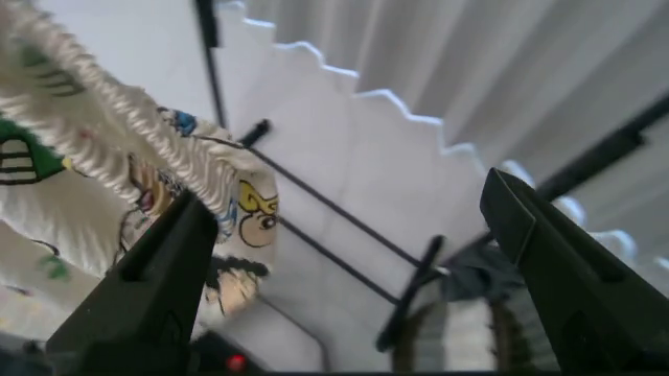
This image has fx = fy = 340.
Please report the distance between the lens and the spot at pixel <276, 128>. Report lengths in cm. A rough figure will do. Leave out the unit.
123
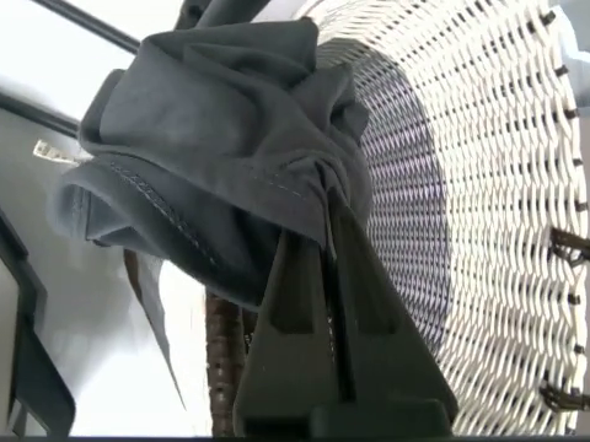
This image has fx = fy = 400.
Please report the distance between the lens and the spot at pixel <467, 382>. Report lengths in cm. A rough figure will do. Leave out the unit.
40
